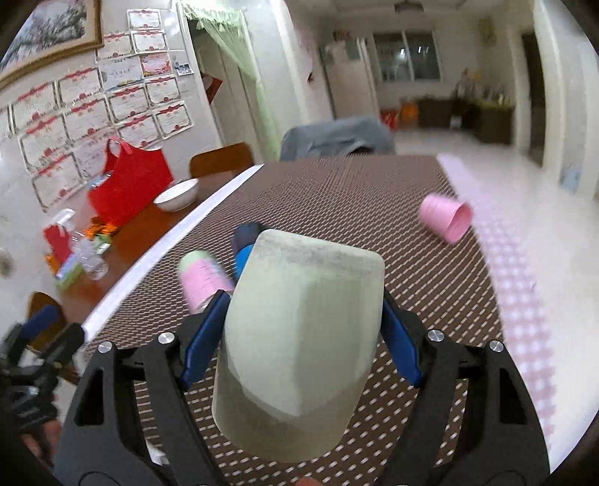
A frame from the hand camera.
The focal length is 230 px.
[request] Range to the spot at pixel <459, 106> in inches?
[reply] 120.7 in.
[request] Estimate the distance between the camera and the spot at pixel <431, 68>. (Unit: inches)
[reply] 123.6 in.
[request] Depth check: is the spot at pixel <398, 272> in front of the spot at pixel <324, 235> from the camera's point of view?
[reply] Yes.
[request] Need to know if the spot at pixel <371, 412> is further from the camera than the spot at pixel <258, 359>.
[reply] Yes.
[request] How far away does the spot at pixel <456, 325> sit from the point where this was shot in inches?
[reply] 7.7 in.
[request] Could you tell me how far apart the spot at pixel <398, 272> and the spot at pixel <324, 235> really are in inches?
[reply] 5.8 in.
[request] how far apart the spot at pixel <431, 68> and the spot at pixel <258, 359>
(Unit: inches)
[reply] 203.6 in.
